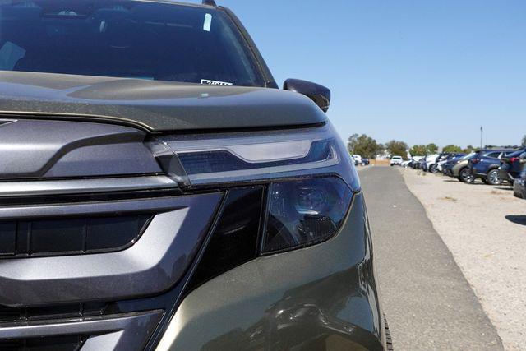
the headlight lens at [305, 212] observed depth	2.33 m
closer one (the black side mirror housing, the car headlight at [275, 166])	the car headlight
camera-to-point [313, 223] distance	2.32 m
